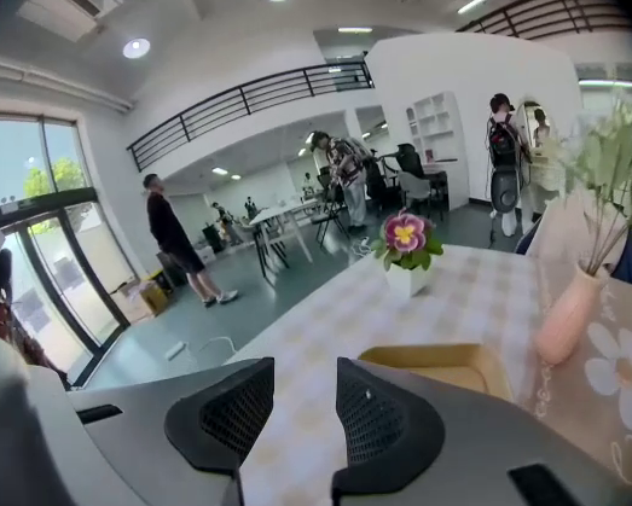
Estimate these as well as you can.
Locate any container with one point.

(439,368)

